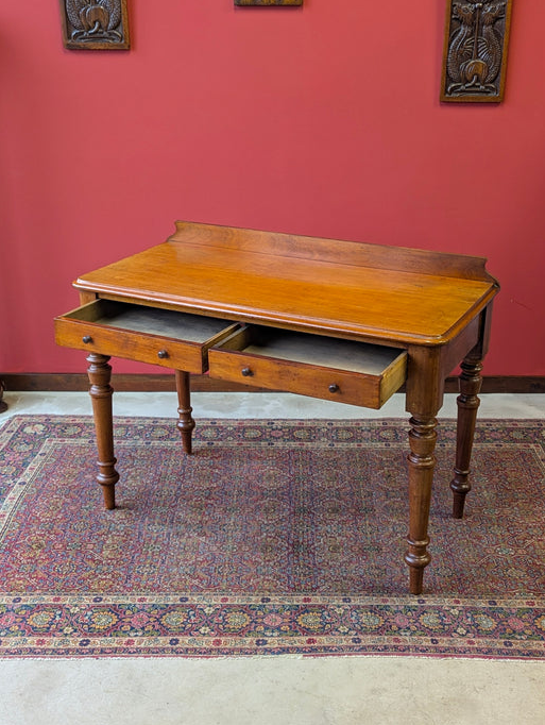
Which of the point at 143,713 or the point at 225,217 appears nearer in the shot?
the point at 143,713

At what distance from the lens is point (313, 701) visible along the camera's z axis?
6.80 feet

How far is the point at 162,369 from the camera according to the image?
383cm

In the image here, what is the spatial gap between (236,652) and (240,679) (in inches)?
4.0

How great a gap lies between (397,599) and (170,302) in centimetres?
107

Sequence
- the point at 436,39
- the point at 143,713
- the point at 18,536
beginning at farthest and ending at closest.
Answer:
1. the point at 436,39
2. the point at 18,536
3. the point at 143,713

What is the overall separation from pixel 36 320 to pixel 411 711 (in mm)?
2443

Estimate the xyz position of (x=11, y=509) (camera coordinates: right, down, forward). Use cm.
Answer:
(-88, 50, 289)

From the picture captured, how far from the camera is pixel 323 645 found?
88.7 inches

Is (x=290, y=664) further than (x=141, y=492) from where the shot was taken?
No

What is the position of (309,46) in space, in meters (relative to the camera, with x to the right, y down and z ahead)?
(0.15, -1.25, 3.35)

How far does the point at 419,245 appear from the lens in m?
3.59

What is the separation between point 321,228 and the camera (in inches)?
142

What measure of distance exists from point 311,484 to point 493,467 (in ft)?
2.24

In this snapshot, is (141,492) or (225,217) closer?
(141,492)

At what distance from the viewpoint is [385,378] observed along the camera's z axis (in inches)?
81.0

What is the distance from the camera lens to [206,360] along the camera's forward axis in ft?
7.79

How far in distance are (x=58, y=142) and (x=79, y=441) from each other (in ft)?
4.09

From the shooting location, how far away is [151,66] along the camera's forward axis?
342cm

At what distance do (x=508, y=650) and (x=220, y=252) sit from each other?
4.99ft

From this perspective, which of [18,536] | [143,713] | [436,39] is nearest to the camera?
[143,713]

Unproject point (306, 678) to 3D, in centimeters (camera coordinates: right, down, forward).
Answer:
(9, 79, 214)

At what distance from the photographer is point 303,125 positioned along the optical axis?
3.46m
